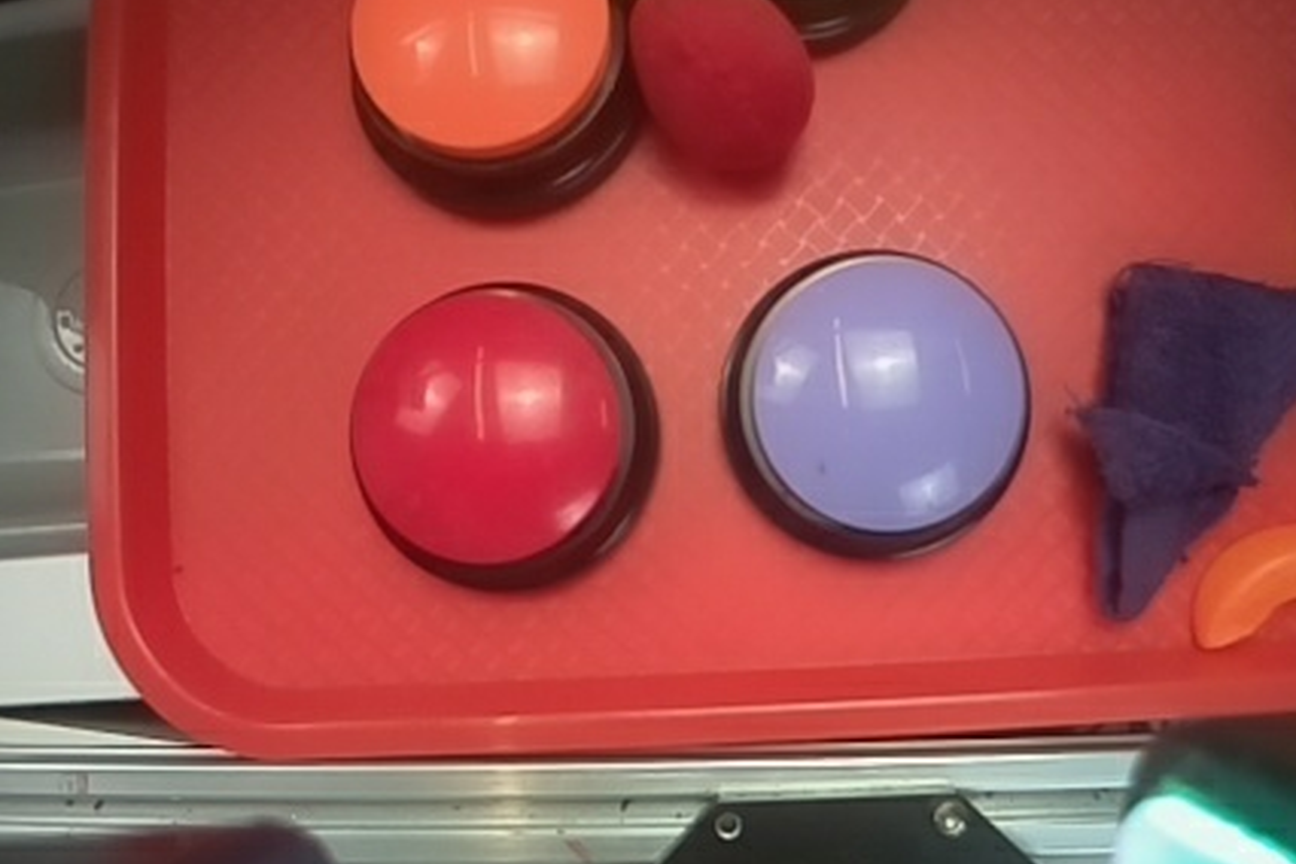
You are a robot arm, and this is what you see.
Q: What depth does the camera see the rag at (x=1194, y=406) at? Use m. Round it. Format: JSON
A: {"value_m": 0.28}
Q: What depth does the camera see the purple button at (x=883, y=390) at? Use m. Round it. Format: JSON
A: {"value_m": 0.27}
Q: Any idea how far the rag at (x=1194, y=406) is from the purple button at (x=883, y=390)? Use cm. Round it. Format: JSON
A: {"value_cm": 9}
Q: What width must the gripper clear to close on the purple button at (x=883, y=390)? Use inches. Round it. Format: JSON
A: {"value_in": 3}
